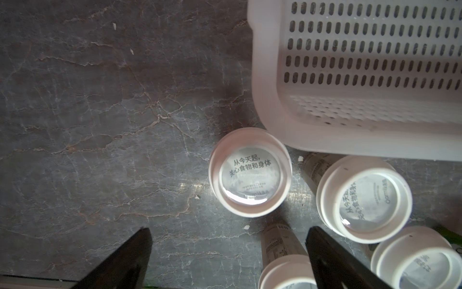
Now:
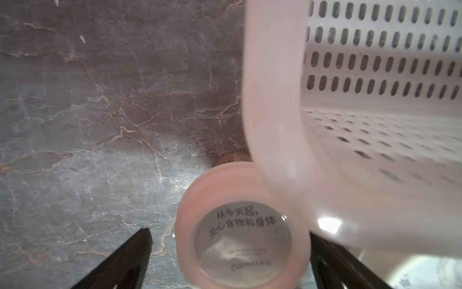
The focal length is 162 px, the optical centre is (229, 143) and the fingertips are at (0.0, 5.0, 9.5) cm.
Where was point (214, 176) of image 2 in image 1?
[230, 137]
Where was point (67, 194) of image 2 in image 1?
[116, 167]
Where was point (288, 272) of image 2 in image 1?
[279, 193]
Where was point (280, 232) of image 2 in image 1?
[274, 169]
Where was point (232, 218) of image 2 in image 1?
[243, 164]
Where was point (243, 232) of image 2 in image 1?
[251, 173]
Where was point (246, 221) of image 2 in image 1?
[252, 165]
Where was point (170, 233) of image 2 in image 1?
[194, 195]
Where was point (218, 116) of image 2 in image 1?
[229, 105]
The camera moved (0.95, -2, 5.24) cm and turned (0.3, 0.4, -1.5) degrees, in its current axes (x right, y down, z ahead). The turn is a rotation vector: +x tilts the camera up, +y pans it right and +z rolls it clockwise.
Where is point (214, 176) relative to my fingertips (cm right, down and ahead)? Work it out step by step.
Same point in image 1: (230, 137)
Lens distortion: small
With the camera's turn undone = (230, 137) rotated by (-0.3, -0.4, 1.5) degrees = (229, 138)
Shift in y = 138 - 176 = -38 px
Pixels from centre = 138 - 143 = -5 px
Depth = (focal length * move down - pixels from centre * move ahead) / shift = (162 * (-2) - (-5) * 5.24) / (-38) = (-324 - (-26.2)) / (-38) = -297.8 / (-38) = 7.8 cm
Right of the camera = (x - centre x) * depth / focal length = (214 - 229) * 7.8 / 162 = -0.7 cm
Down from the camera = (y - centre y) * depth / focal length = (176 - 143) * 7.8 / 162 = 1.6 cm
From the fingertips = (right, down, depth) - fingertips = (-0.7, 1.6, 7.8) - (0.0, 5.0, 9.5) = (-0.7, -3.4, -1.7) cm
Between the fingers? no
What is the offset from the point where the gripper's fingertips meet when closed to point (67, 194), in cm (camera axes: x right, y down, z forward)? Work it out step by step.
Same point in image 1: (116, 167)
Lens distortion: small
With the camera's turn undone = (116, 167) rotated by (-0.3, -0.4, 1.5) degrees = (114, 165)
Shift in x = 114 - 67 = 47 px
Pixels from centre = 114 - 229 = -115 px
Depth = (focal length * move right - pixels from centre * move ahead) / shift = (162 * 0.95 - (-115) * 5.24) / 47 = (153.9 - (-602.6)) / 47 = 756.5 / 47 = 16.1 cm
Right of the camera ~ -16.2 cm
Down from the camera ~ 4.8 cm
From the fingertips = (right, down, depth) - fingertips = (-16.2, 4.8, 16.1) - (0.0, 5.0, 9.5) = (-16.2, -0.2, 6.6) cm
Between the fingers? no
